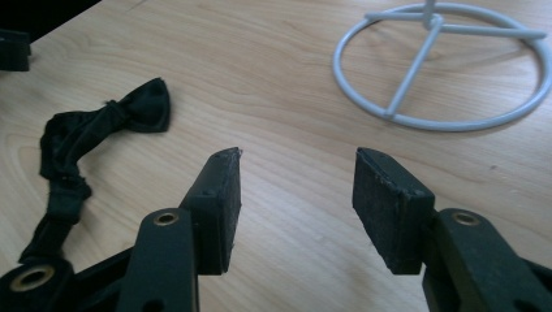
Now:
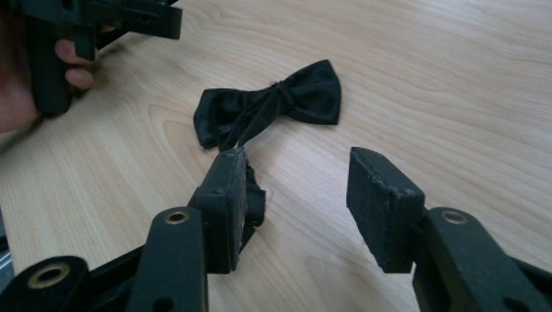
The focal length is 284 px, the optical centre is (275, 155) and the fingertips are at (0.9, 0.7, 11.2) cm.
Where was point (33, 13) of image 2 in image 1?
out of view
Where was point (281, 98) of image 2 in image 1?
[116, 113]
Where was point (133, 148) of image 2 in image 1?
out of view
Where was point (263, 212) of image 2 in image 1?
[79, 211]
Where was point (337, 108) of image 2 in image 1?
[166, 117]
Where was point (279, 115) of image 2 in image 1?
[116, 128]
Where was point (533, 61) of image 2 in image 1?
[316, 64]
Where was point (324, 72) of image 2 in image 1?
[157, 87]
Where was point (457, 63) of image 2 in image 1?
[267, 70]
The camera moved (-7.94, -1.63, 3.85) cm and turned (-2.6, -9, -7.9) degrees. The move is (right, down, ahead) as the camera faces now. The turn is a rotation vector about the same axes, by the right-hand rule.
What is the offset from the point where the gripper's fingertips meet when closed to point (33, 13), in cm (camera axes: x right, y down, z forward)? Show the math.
Same point in image 1: out of view, so can't triangulate
Estimated depth ≈ 18.2 cm
Right of the camera = (x − centre x) × depth ÷ focal length = (33 − 275) × 18.2 ÷ 284 = -15.5 cm
Down from the camera = (y − centre y) × depth ÷ focal length = (13 − 155) × 18.2 ÷ 284 = -9.1 cm
Offset = (right, down, depth) − fingertips = (-15.5, -9.1, 18.2) − (0.9, 0.7, 11.2) = (-16.4, -9.8, 7.0) cm
Between the fingers? no
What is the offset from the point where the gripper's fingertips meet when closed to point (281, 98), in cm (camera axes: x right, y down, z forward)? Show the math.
Same point in image 1: (116, 113)
Lens distortion: small
Without the rotation = (116, 113) rotated by (2.6, 9, 7.9) degrees = (177, 86)
Parallax in x = 177 − 281 = -104 px
Pixels from centre = 177 − 275 = -98 px
Depth = (focal length × move right − pixels from centre × move ahead) ÷ parallax = (284 × (-7.94) − (-98) × 3.85) ÷ (-104) = (-2254.96 − (-377.3)) ÷ (-104) = -1877.66 ÷ (-104) = 18.1 cm
Right of the camera = (x − centre x) × depth ÷ focal length = (281 − 275) × 18.1 ÷ 284 = 0.4 cm
Down from the camera = (y − centre y) × depth ÷ focal length = (98 − 155) × 18.1 ÷ 284 = -3.6 cm
Offset = (right, down, depth) − fingertips = (0.4, -3.6, 18.1) − (0.9, 0.7, 11.2) = (-0.5, -4.3, 6.9) cm
Between the fingers? no
